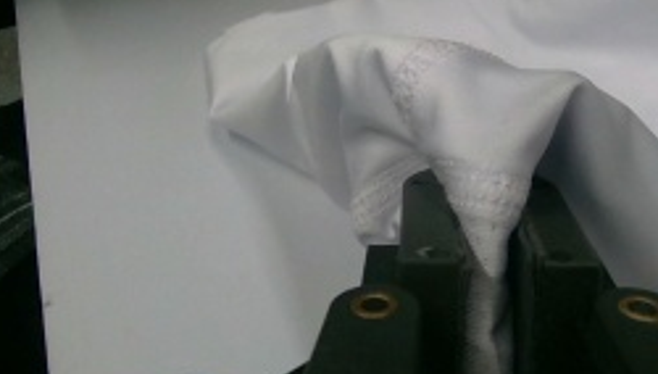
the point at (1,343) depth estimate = 24.4 cm
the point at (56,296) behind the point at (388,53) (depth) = 8.5 cm
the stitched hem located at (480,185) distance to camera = 8.7 cm
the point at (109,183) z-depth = 21.8 cm
